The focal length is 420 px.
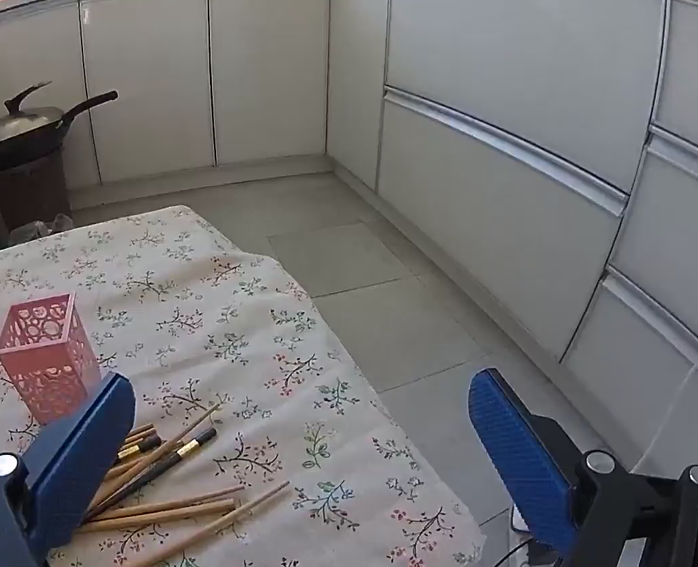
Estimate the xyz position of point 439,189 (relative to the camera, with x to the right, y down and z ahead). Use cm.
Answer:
(21.1, -21.5, 93.3)

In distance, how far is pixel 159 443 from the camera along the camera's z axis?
319 mm

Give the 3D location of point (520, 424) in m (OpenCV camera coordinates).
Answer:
(0.042, 0.034, 0.090)

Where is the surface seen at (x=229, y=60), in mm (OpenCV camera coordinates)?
(-368, -709, 1146)

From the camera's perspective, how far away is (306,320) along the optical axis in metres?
0.474

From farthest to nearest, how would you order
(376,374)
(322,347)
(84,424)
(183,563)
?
1. (376,374)
2. (322,347)
3. (183,563)
4. (84,424)

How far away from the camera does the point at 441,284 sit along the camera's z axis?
3.334 ft

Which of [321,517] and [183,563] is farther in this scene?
[321,517]

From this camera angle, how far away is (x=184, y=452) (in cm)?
31.3

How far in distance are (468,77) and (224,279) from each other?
610 millimetres

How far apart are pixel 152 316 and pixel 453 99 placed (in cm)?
71.2

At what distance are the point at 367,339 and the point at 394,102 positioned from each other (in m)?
0.605

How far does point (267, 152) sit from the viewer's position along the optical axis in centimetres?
140.0

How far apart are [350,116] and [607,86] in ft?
2.982

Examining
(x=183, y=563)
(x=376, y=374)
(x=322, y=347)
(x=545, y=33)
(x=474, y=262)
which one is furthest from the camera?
(x=474, y=262)

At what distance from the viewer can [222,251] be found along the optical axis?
1.866 ft

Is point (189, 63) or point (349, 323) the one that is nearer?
point (349, 323)

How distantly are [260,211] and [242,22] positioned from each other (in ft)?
2.045

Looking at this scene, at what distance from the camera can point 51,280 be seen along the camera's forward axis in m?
0.474

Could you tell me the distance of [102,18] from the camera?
0.887m

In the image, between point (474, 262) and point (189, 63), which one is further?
point (189, 63)

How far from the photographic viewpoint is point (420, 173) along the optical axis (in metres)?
0.984

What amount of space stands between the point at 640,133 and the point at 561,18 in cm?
22.0
